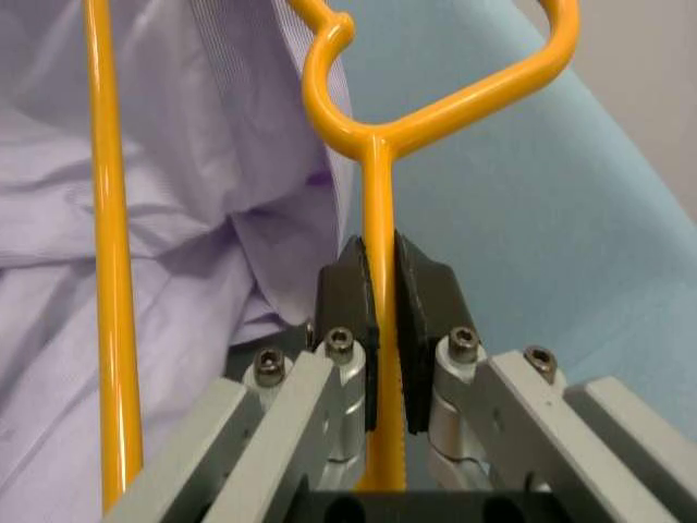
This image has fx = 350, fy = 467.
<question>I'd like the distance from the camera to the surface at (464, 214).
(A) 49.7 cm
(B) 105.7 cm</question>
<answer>(A) 49.7 cm</answer>
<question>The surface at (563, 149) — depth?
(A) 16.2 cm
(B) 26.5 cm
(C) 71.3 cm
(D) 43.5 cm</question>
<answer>(D) 43.5 cm</answer>
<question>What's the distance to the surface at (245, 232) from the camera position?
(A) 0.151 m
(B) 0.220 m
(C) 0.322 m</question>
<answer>(C) 0.322 m</answer>
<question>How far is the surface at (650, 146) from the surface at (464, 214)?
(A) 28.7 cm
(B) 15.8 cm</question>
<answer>(A) 28.7 cm</answer>
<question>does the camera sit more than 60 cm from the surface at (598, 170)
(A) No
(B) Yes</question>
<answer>(A) No</answer>
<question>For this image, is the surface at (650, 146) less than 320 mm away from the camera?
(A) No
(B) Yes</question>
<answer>(A) No</answer>
